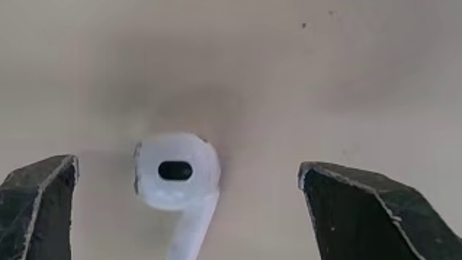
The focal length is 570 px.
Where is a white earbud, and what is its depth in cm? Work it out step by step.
Position in the image: (177, 170)
Edge pixels: (147, 204), (217, 204)
Apparent size = 217 - 147 = 70 px
Real size ≈ 1.4 cm
Depth = focal length * real size / apparent size = 570 * 1.4 / 70 = 11.4 cm
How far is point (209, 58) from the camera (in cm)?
10.4
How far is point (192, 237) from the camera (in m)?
0.110
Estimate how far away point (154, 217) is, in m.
0.112
